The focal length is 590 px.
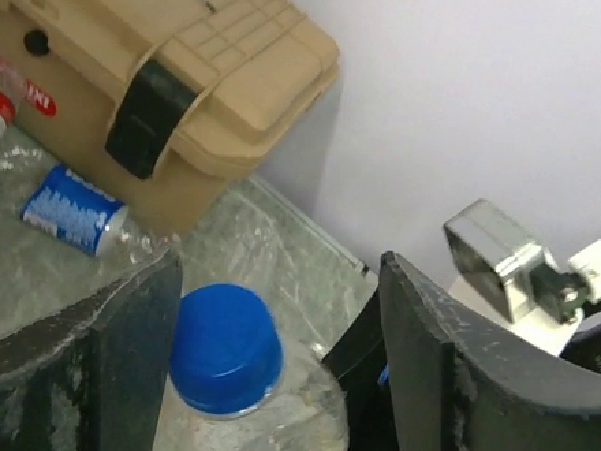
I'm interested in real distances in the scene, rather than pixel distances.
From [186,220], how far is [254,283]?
0.407 feet

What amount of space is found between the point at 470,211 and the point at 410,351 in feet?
0.563

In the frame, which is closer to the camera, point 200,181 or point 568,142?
point 200,181

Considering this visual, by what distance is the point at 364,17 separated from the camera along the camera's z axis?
63.7 cm

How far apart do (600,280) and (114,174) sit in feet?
1.500

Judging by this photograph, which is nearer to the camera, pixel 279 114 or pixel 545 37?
pixel 279 114

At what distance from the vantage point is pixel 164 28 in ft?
1.588

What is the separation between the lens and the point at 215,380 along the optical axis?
0.500ft

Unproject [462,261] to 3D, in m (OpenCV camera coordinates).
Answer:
(0.073, 0.016, 0.266)

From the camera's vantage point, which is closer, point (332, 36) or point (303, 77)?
point (303, 77)

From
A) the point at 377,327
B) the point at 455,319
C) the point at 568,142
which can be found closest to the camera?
the point at 455,319

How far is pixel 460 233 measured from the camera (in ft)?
0.837

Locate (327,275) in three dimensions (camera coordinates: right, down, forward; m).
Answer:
(0.033, 0.061, 0.733)

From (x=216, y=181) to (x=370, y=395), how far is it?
0.284 metres

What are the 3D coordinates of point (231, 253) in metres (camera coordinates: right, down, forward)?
(-0.078, 0.031, 0.670)

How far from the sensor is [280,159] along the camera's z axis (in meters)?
0.791

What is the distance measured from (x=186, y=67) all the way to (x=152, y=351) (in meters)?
0.395

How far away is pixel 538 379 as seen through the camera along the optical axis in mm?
72

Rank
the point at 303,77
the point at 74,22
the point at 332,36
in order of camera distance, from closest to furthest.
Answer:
the point at 74,22 < the point at 303,77 < the point at 332,36

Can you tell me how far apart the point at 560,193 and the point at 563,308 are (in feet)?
1.517

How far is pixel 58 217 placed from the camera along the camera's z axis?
54.3 centimetres

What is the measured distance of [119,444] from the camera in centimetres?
10.0

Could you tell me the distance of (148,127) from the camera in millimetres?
492
